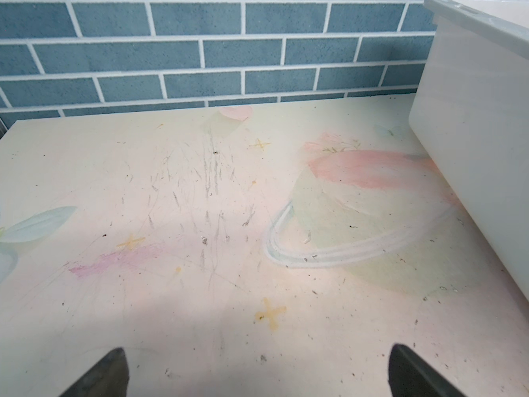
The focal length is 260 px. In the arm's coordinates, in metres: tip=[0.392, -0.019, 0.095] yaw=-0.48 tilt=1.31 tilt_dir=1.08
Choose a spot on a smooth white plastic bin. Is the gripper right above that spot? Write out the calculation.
Smooth white plastic bin: pixel (528, 117)
Where the gripper would land: below the image
Offset right in the image ≈ 0.192 m
Offset up in the image ≈ 0.137 m
Image right, in the arm's axes = (cos(yaw), sin(yaw)) = (cos(-0.48), sin(-0.48)) = (0.887, -0.462)
Image up, in the arm's axes = (-sin(yaw), cos(yaw)) = (0.462, 0.887)
Move = offset right × image right + offset up × image up = 0.192 × (0.887, -0.462) + 0.137 × (0.462, 0.887) = (0.234, 0.033) m
New position = tip + move = (0.392, -0.019) + (0.234, 0.033) = (0.626, 0.014) m
Distance to move = √(0.234² + 0.033²) = 0.236 m
Lined up (within 0.02 m)? 0.236 ≥ 0.02, so no
